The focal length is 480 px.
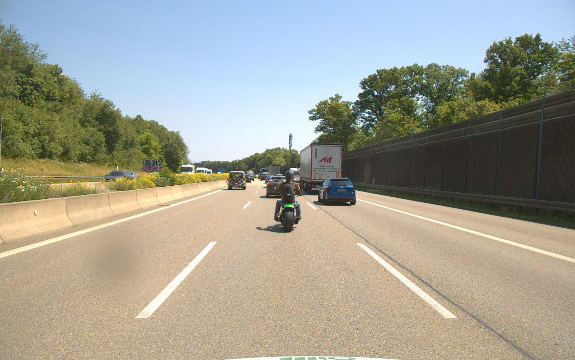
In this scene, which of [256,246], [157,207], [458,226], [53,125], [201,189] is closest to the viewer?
[256,246]

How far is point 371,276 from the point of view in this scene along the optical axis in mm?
7622

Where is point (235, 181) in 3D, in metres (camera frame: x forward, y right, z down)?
(48.14, -5.61, 0.43)

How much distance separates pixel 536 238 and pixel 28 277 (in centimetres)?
1154

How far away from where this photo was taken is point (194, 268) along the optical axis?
797cm

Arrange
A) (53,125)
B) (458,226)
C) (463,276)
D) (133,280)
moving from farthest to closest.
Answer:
1. (53,125)
2. (458,226)
3. (463,276)
4. (133,280)

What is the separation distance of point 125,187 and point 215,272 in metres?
16.1

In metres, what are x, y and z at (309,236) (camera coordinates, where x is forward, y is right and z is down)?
(12.41, 0.45, 1.46)

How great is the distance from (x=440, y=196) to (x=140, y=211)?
20.3m

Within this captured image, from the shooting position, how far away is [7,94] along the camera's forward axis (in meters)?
69.7

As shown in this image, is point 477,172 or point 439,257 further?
point 477,172

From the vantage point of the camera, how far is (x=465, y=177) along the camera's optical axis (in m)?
30.0

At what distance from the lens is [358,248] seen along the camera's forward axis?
409 inches

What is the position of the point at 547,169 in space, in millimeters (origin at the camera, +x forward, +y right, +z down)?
(20997, 11083, -329)

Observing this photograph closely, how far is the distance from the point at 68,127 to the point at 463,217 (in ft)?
248

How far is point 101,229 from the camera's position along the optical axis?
13410mm

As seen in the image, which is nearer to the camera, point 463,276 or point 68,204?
point 463,276

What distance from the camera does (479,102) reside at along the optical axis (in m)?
66.0

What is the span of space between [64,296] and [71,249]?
4.19 metres

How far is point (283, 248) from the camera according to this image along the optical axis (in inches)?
401

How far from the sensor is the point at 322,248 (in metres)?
10.3

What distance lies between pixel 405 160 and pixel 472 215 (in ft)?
78.8

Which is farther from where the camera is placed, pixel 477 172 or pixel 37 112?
pixel 37 112
